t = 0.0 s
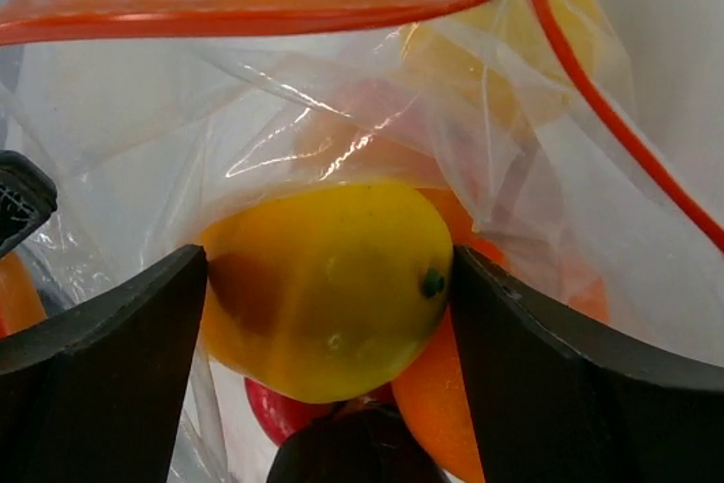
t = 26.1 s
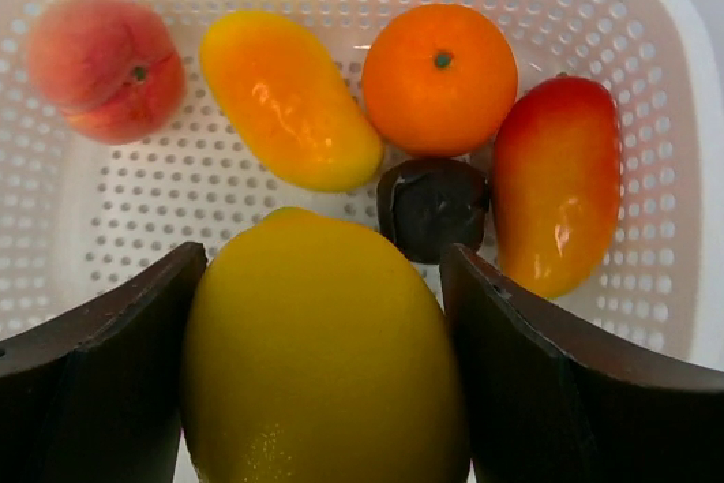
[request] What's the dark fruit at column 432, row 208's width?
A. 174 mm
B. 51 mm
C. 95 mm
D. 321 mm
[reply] B.
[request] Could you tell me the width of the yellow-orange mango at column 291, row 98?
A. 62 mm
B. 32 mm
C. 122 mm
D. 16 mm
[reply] A.
